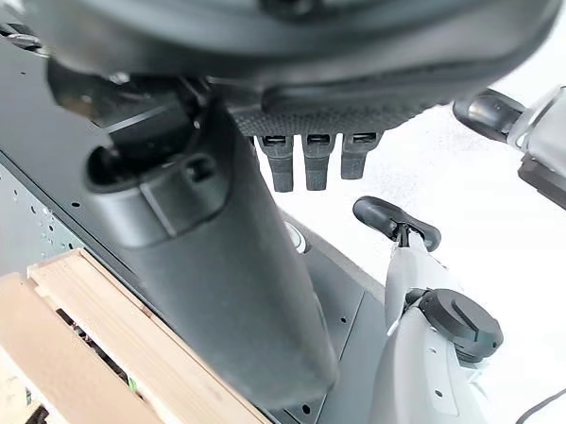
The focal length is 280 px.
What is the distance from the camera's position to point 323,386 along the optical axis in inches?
4.04

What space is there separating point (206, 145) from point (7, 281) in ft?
1.534

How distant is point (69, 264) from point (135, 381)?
19.9 centimetres

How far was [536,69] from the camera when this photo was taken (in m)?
0.481

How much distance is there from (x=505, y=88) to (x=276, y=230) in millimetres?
621

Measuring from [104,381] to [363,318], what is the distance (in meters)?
0.447

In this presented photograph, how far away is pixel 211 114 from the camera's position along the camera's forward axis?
0.062 meters

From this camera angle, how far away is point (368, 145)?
0.149 meters

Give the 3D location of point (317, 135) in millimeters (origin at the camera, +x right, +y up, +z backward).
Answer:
(18, 40, -149)

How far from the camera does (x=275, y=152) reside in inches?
6.47

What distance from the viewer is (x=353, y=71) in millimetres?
55

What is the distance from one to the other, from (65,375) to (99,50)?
39.8 centimetres

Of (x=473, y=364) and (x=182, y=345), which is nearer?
(x=473, y=364)

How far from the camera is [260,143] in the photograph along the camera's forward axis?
15.0 cm

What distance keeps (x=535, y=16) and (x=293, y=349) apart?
0.304 feet

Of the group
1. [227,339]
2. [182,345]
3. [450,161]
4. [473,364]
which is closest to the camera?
[227,339]

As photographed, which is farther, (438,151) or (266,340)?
(438,151)

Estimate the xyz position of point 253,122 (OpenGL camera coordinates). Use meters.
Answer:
(-0.009, 0.026, -0.083)

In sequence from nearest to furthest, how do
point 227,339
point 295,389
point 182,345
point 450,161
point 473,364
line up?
point 227,339, point 295,389, point 473,364, point 182,345, point 450,161

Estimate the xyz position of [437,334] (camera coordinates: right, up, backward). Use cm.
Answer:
(15.5, -12.4, -28.6)

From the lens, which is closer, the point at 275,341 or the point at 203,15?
the point at 203,15

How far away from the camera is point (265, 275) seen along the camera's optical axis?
72 millimetres

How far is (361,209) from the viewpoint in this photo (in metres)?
0.646
